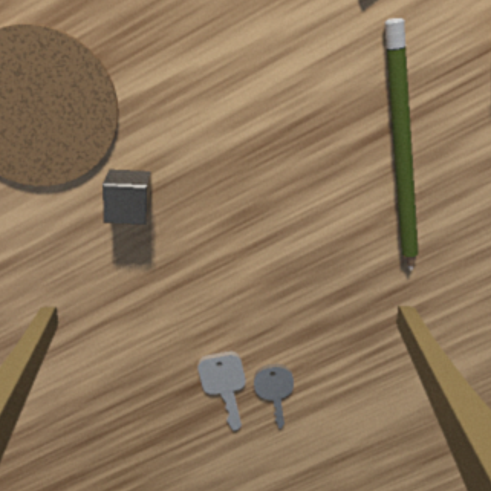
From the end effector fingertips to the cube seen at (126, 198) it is 15.4 centimetres.
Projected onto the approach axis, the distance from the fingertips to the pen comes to 16.0 centimetres.
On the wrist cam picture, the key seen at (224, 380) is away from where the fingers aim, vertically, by 16.0 centimetres down.
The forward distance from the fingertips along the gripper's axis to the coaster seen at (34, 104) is 16.0 centimetres.
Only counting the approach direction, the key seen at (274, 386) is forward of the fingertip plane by 16.5 centimetres.
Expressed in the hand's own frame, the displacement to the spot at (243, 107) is 0.9 centimetres to the right, 1.6 centimetres up and 16.7 centimetres forward.
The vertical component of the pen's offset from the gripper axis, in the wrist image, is 0.2 centimetres up.
